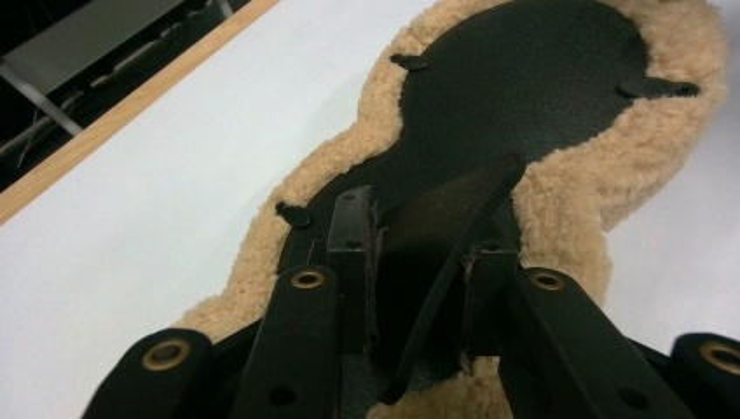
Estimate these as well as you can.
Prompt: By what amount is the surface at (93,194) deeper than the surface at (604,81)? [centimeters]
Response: 14.9 cm

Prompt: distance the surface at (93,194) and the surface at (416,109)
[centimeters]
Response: 25.0 cm

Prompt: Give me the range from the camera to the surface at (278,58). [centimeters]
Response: 31.8 cm

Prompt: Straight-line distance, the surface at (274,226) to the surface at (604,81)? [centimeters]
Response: 12.6 cm

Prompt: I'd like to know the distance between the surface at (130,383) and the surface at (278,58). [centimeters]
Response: 30.9 cm

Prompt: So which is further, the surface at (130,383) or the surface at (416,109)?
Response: the surface at (416,109)

